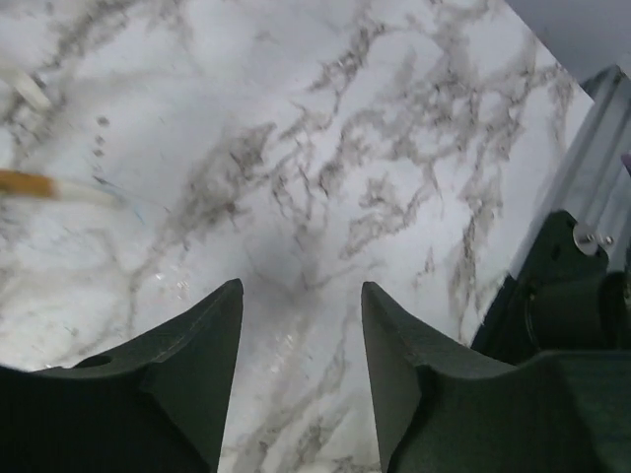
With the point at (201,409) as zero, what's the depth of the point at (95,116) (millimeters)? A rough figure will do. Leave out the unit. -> 122
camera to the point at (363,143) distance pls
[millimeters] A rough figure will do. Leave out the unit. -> 281
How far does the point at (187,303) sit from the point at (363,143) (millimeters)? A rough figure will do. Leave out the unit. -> 163
